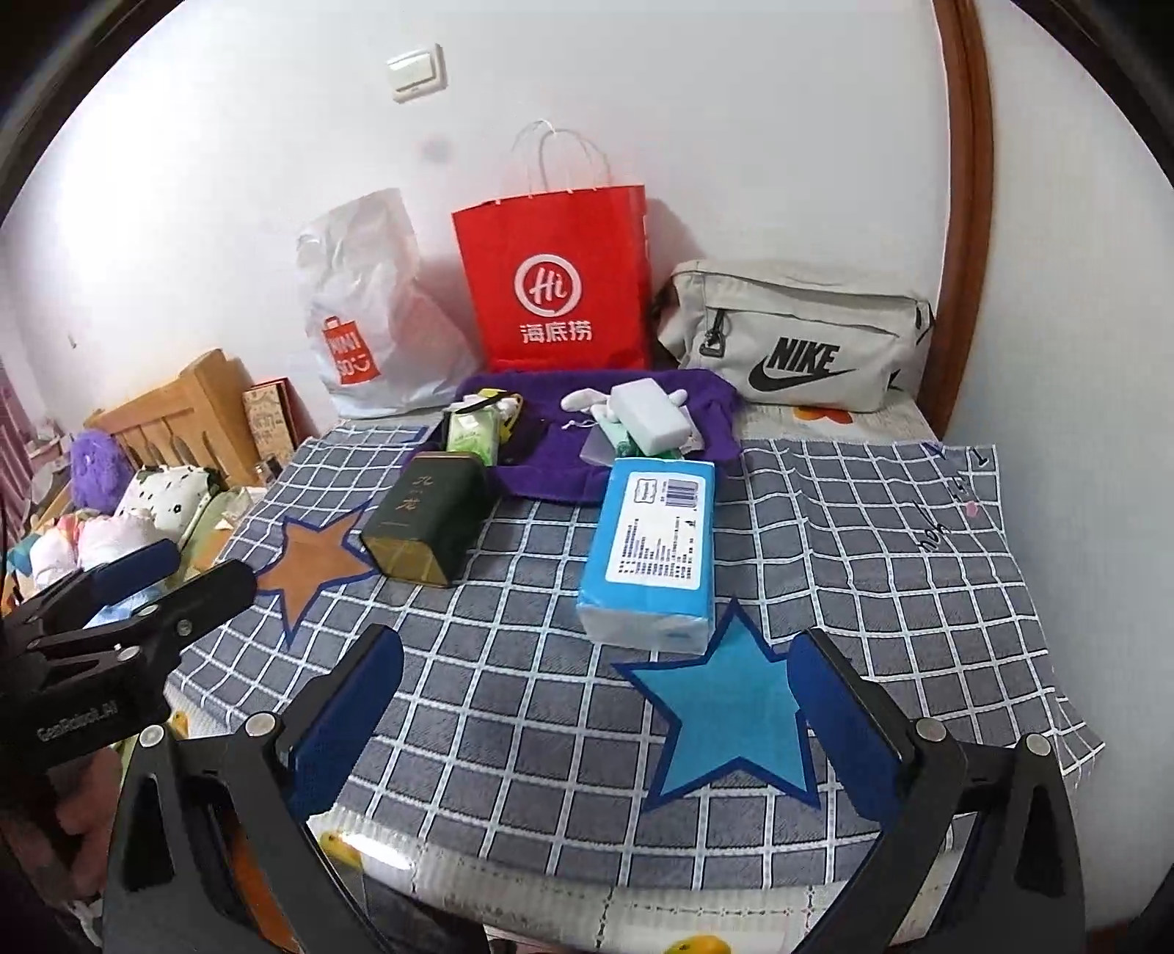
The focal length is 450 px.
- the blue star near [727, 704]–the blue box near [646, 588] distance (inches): 3.9
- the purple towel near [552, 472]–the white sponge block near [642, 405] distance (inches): 4.5
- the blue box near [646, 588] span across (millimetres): 88
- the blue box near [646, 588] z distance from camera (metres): 0.295
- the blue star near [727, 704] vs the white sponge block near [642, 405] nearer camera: blue star
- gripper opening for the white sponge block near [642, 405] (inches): 2.1
